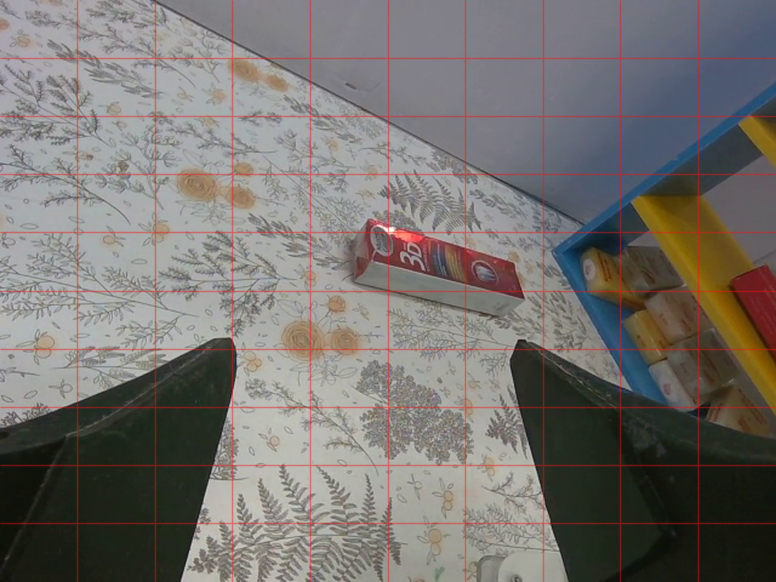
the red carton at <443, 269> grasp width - 6.6 centimetres
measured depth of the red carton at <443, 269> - 50.3 centimetres
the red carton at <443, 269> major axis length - 20.2 centimetres
